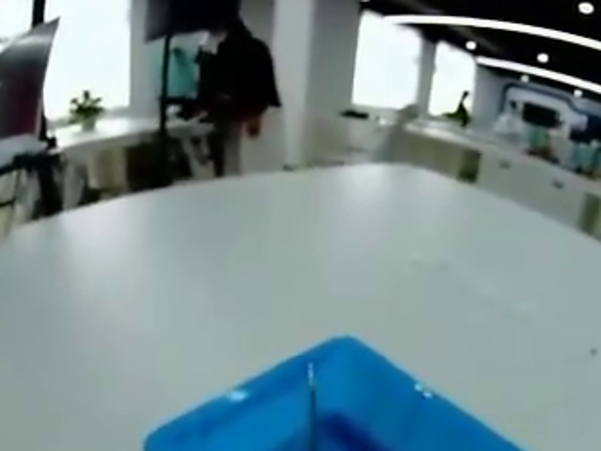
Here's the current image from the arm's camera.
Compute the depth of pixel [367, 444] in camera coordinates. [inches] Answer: 7.1 inches
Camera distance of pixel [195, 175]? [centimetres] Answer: 226.5 centimetres
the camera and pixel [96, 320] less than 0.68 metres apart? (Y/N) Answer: Y
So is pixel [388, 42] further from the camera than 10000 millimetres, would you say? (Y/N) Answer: N
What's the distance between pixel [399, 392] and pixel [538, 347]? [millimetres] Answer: 212 millimetres
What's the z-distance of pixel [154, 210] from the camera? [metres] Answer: 0.571 metres
